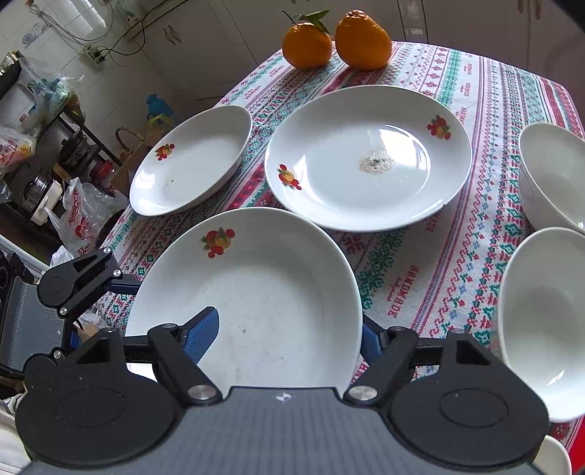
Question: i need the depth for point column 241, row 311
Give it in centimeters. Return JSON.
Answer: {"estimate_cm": 17.4}

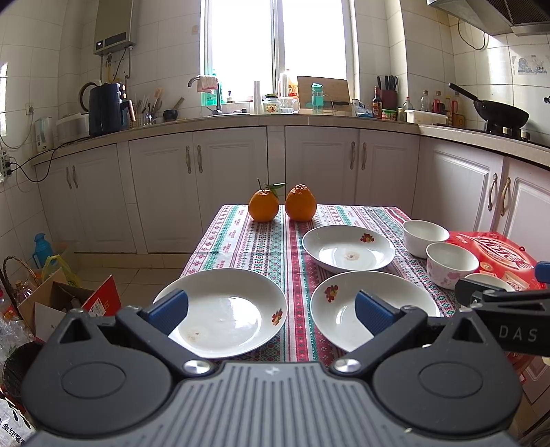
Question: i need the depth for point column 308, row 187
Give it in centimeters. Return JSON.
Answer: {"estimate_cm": 129.9}

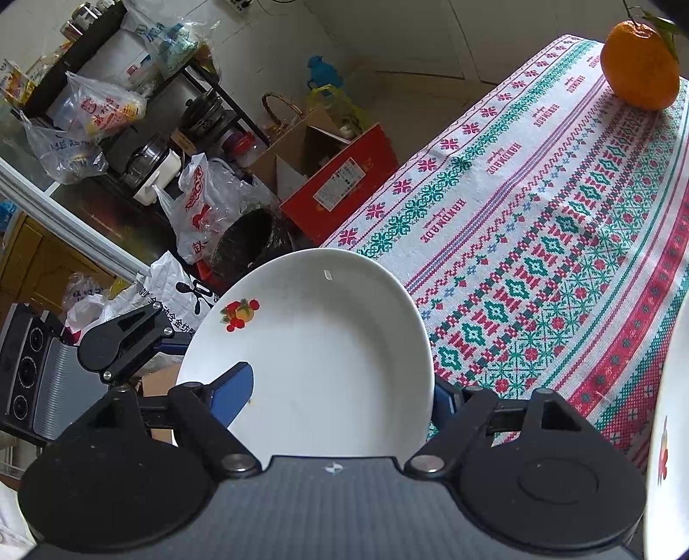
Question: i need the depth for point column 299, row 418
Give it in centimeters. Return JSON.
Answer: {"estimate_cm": 16.4}

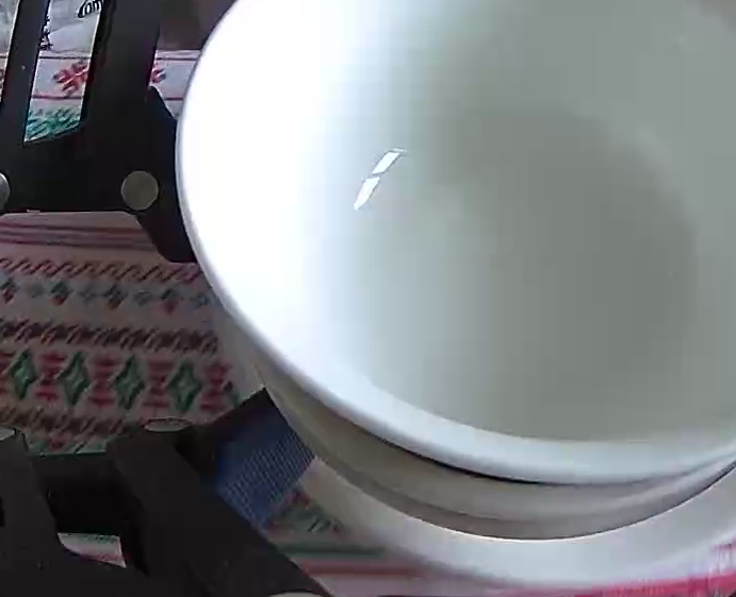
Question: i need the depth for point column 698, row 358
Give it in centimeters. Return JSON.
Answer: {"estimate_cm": 11.8}

